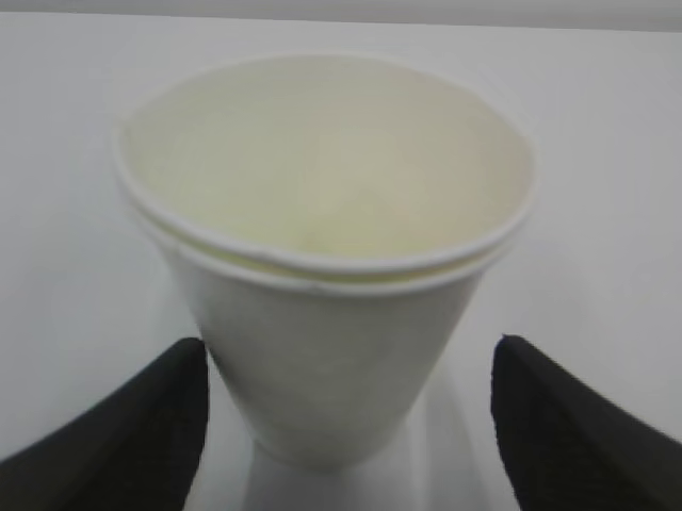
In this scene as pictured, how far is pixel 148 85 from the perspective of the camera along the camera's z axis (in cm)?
28.4

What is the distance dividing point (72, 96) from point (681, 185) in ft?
0.971

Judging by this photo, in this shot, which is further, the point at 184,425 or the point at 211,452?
the point at 211,452

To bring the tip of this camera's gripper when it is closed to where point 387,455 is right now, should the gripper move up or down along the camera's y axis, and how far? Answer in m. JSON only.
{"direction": "down", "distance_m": 0.027}

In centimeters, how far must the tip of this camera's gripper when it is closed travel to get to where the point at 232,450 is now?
4.5

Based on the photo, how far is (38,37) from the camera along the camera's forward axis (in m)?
0.324

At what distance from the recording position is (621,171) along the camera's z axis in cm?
24.0

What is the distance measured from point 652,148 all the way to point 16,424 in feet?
0.914

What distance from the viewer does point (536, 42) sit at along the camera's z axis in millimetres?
341

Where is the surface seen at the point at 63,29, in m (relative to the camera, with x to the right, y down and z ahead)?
(-0.175, -0.132, 0.333)

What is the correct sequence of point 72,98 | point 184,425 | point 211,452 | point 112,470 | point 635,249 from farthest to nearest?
1. point 72,98
2. point 635,249
3. point 211,452
4. point 184,425
5. point 112,470

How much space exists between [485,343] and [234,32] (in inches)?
10.38

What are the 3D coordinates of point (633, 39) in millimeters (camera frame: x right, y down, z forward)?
(193, -131, 348)

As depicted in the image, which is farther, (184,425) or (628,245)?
(628,245)

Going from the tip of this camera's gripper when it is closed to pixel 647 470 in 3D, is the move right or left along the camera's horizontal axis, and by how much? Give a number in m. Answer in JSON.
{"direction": "right", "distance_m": 0.038}

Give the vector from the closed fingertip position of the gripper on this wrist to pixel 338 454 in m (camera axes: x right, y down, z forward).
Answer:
(-0.003, 0.024, 0.016)

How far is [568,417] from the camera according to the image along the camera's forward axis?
0.085 metres

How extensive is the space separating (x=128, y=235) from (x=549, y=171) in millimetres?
181

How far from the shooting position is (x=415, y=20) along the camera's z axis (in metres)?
0.381

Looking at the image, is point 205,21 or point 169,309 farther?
point 205,21

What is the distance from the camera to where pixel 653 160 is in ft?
0.812

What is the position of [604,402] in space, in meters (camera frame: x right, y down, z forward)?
(0.044, 0.028, 0.089)

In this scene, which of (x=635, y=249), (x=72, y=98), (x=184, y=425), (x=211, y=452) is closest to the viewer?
(x=184, y=425)

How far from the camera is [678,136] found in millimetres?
263

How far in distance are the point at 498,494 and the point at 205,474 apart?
0.075 metres

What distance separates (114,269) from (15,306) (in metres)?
0.032

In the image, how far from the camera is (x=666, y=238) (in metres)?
0.208
